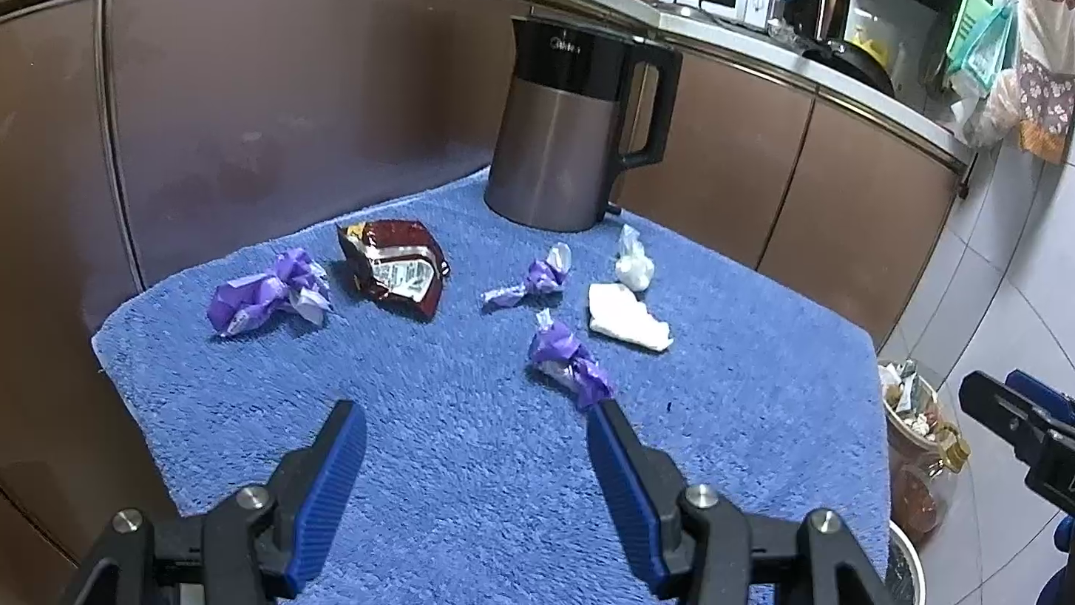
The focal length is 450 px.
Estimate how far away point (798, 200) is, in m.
0.92
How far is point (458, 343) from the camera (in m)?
0.34
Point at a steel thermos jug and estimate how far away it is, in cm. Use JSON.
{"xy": [559, 162], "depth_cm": 48.6}
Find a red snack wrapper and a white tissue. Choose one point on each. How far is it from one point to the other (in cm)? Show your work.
Red snack wrapper: pixel (399, 265), depth: about 37.4 cm
White tissue: pixel (621, 315), depth: about 37.0 cm
Gap in the image plane: about 19.1 cm
Depth gap = 37.4 - 37.0 = 0.4 cm
Total distance = sqrt(gap in the image plane^2 + depth gap^2) = sqrt(19.1^2 + 0.4^2) = 19.1 cm
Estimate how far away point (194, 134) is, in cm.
31.6
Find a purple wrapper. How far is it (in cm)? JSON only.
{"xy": [243, 305], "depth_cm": 29.4}
